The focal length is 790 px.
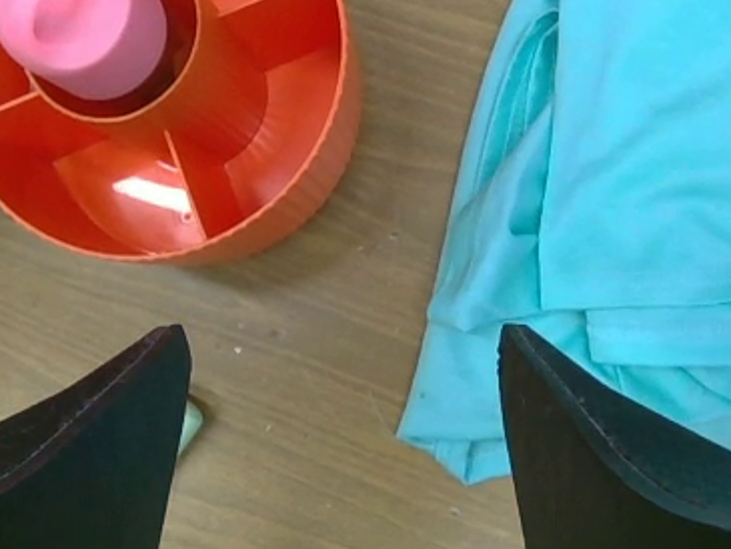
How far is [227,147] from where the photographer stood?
0.320m

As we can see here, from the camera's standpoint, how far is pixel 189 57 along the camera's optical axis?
264 millimetres

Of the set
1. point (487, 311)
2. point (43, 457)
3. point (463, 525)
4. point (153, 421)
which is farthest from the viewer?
point (463, 525)

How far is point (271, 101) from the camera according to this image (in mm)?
336

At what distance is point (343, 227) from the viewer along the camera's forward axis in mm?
362

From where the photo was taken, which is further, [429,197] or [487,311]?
[429,197]

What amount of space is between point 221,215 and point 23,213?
72mm

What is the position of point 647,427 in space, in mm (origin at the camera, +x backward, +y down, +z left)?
(-94, 18, -34)

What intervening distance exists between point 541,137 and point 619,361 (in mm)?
99

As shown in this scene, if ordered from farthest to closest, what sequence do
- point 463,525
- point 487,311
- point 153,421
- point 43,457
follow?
point 463,525, point 487,311, point 153,421, point 43,457

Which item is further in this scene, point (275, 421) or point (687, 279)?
point (275, 421)

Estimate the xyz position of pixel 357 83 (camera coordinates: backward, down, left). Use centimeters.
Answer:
(-30.0, -7.4, 0.3)

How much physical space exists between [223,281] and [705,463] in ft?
0.996

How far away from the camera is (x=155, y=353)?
0.131m

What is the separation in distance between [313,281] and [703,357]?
17.0 cm

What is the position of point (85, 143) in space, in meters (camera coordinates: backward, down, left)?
(-0.336, -0.057, 0.121)

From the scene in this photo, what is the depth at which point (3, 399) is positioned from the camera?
0.376m

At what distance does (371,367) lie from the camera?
1.175 ft

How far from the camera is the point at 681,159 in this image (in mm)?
331

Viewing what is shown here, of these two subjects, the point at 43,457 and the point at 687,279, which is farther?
the point at 687,279

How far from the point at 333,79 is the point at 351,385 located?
13.6 centimetres

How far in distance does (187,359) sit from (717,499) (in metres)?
0.107

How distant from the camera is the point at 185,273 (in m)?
0.368
